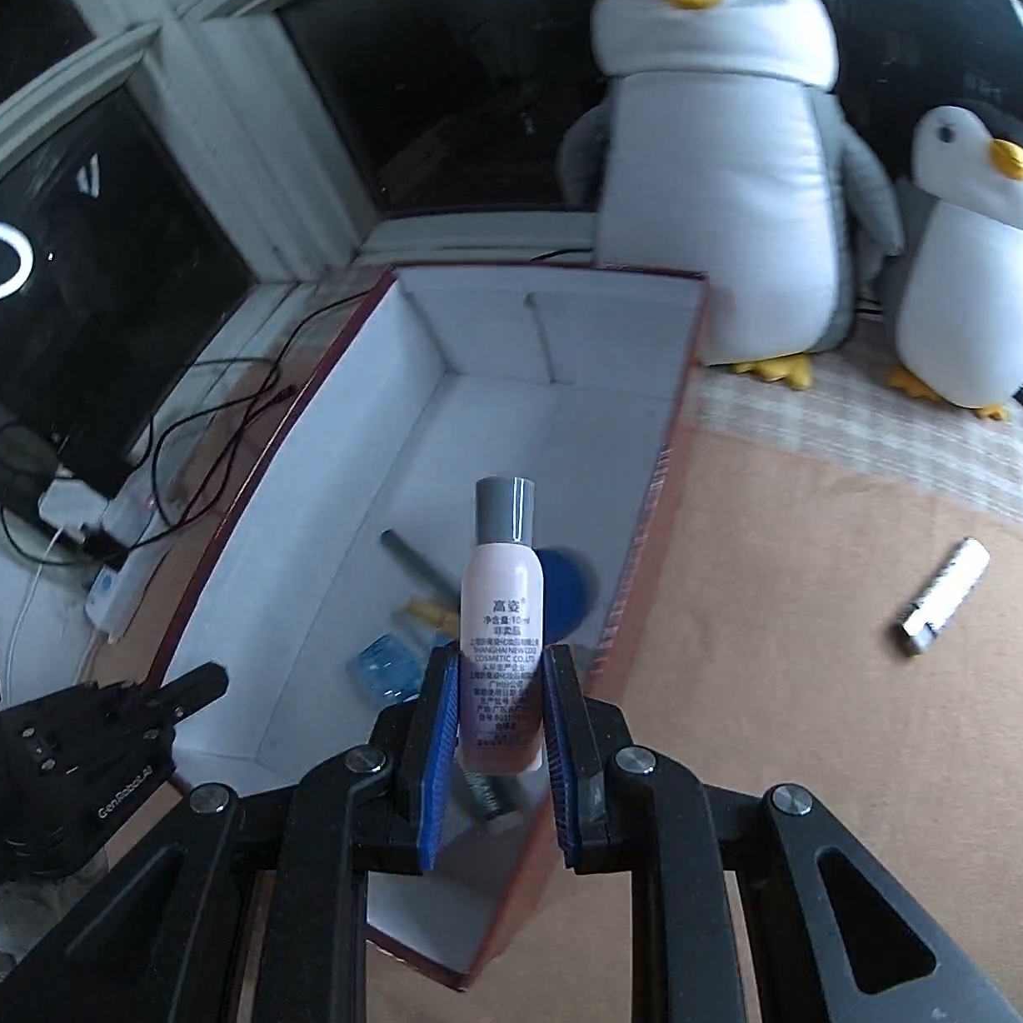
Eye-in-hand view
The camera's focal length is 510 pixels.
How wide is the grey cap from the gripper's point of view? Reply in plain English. A grasp on the grey cap requires a jaw opening of about 1.4 centimetres.
